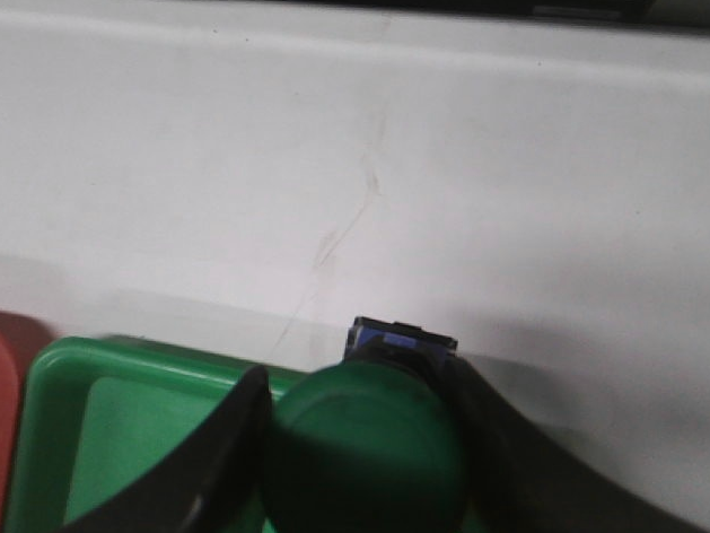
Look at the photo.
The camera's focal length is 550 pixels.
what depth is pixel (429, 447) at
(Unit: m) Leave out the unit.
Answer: 0.085
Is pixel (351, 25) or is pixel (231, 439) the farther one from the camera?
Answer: pixel (351, 25)
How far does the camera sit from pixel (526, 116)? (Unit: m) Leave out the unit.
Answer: 0.265
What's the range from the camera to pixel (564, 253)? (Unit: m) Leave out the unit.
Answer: 0.258
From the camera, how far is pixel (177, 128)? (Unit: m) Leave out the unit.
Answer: 0.293
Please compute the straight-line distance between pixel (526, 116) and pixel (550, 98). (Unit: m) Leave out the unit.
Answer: 0.014
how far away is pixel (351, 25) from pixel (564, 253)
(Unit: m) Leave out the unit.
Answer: 0.154
